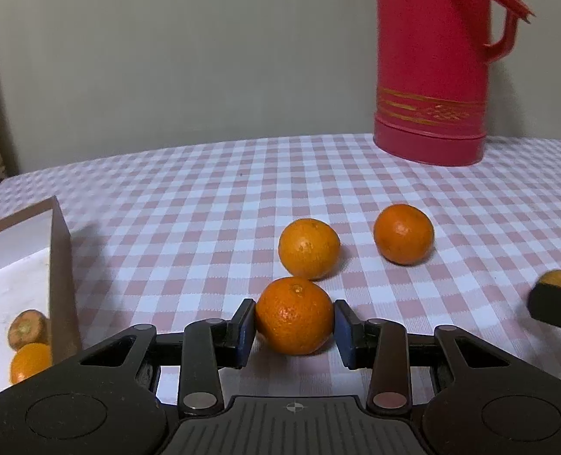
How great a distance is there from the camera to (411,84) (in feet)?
1.03

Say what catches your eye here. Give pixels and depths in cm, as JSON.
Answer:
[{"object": "box", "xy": [59, 276], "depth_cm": 17.2}, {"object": "mandarin", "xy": [294, 315], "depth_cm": 13.2}]

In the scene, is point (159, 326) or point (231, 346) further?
point (159, 326)

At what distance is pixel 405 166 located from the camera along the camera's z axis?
13.45 inches

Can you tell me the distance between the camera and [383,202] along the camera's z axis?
278 millimetres

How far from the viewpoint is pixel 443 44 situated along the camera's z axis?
10.58 inches

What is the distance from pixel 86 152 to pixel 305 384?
547mm

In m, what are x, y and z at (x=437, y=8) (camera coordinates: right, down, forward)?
(0.158, -0.227, 0.248)

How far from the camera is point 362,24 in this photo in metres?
0.38

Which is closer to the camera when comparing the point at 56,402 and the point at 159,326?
the point at 56,402

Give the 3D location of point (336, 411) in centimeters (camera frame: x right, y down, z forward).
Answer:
(1.1, 3.8, 5.8)

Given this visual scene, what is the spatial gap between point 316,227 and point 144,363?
0.14m

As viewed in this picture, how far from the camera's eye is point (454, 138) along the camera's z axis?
1.048ft

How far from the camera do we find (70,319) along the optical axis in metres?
0.16

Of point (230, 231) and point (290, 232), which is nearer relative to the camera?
point (290, 232)

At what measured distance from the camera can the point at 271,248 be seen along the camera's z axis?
236mm

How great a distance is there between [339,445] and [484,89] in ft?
1.28

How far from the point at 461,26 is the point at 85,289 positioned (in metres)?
0.42
